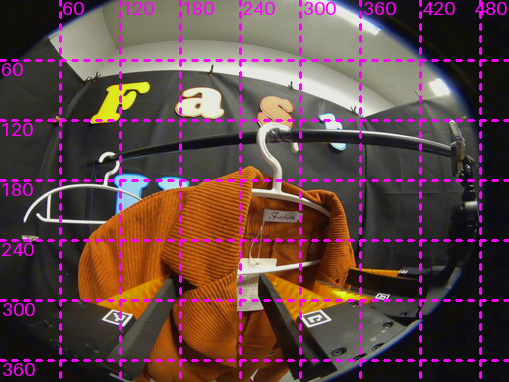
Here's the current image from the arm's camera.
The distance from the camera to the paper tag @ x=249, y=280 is 0.188 metres.
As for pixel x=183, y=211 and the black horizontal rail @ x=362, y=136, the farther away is the black horizontal rail @ x=362, y=136.
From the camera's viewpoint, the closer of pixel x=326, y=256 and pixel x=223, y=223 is pixel x=223, y=223.
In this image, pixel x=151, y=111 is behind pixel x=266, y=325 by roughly 0.466 metres.
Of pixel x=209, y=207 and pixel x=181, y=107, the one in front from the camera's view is pixel x=209, y=207.
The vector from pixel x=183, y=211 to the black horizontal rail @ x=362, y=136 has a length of 0.212 metres.
